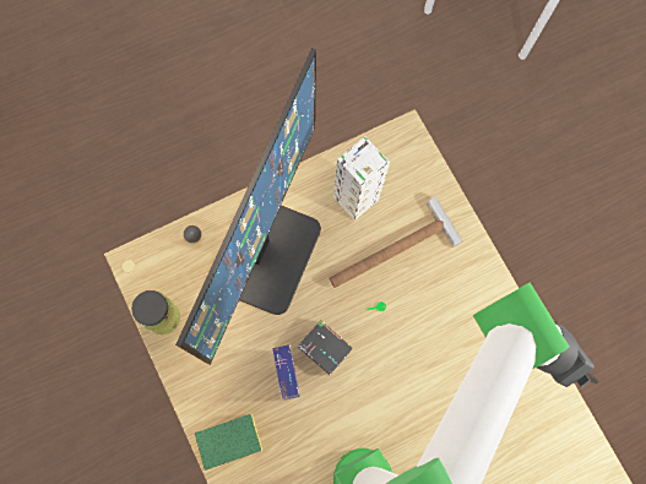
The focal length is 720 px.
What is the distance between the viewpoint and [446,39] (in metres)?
2.559

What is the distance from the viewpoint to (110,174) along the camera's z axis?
94.94 inches

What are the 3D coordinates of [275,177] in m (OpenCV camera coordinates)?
(-0.081, -0.110, 1.219)

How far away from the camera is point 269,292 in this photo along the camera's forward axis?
4.836 feet

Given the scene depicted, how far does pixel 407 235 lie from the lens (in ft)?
4.917

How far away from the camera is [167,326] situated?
1395 millimetres

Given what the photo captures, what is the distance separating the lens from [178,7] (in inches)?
101.19

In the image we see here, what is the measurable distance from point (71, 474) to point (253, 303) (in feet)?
3.586

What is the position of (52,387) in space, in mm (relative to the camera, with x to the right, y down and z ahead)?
(-830, 447, 2238)

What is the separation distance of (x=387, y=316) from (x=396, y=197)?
0.258m

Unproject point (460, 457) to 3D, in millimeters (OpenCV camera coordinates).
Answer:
(139, 219, 725)

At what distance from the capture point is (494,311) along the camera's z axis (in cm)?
89.3

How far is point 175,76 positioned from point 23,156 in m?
0.569

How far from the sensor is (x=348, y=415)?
4.675 feet

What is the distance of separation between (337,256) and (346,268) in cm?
4.0

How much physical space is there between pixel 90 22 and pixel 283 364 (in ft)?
5.790

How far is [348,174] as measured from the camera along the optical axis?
1.323 meters
